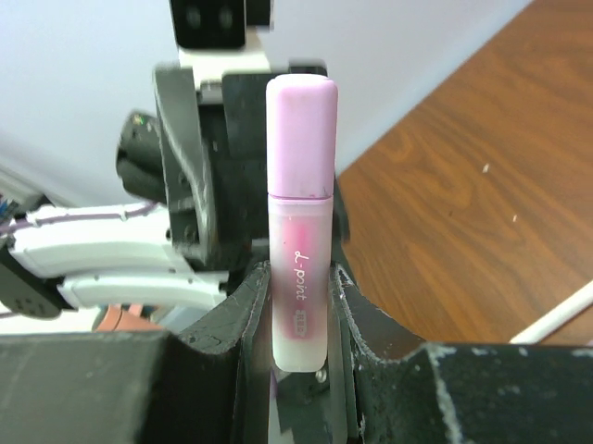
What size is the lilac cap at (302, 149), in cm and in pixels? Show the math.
Physical span ~ 3.8 cm
Edges: (302, 74), (302, 198)
Span in the image = 198 - 74 = 124 px
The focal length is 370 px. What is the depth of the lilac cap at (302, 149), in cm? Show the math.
Distance = focal length * physical span / span in the image = 370 * 3.8 / 124 = 11.3 cm
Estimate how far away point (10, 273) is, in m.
0.360
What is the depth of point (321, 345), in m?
0.148
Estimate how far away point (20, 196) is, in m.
0.588
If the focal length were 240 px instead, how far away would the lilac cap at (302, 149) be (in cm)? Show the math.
Distance = focal length * physical span / span in the image = 240 * 3.8 / 124 = 7.4 cm
